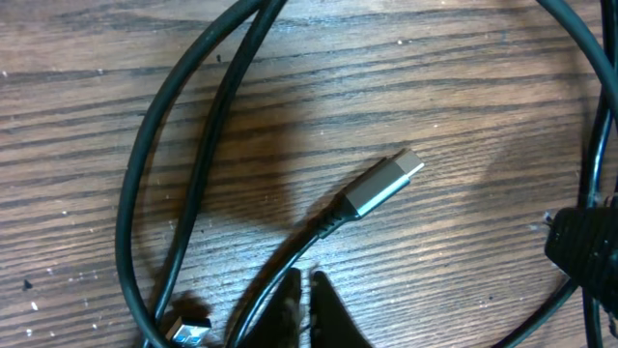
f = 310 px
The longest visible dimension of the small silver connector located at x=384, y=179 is 0.03 m.
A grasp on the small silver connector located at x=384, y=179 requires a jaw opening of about 0.01 m.
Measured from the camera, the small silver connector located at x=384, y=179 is 0.11 m away.
